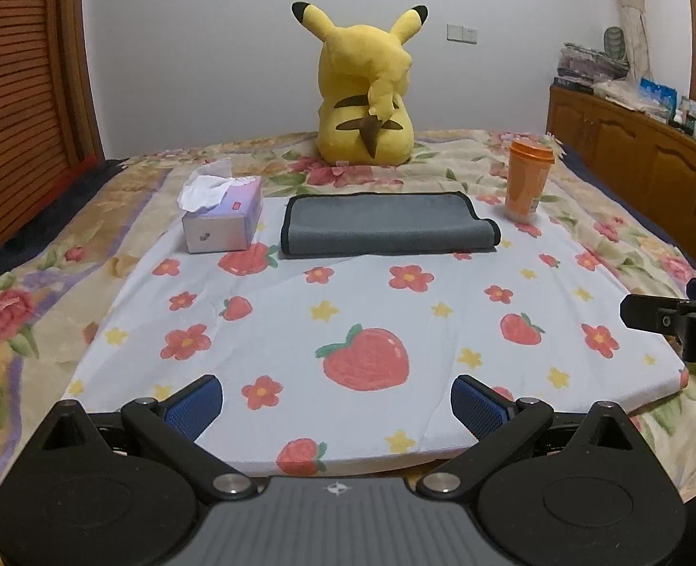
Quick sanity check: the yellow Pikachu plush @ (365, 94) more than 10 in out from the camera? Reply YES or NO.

YES

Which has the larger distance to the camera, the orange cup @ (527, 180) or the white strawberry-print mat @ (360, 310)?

the orange cup

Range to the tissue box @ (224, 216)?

17.3 in

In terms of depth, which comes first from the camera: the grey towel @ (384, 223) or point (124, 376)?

point (124, 376)

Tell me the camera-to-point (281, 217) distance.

21.7 in

